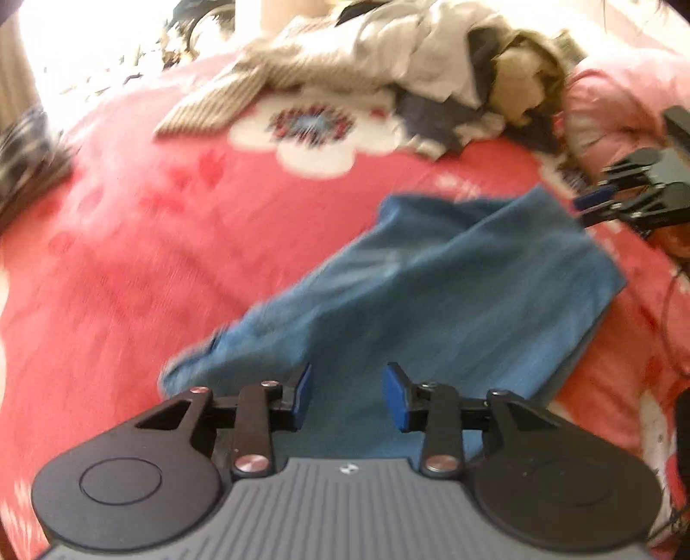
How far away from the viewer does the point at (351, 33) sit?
Roughly 402 millimetres.

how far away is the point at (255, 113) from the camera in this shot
Roughly 425 millimetres.

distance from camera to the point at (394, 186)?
Roughly 343 millimetres.

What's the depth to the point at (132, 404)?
Roughly 187 millimetres.

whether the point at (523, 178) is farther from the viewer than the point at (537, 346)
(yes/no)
Yes.

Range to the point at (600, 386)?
Roughly 230 millimetres.

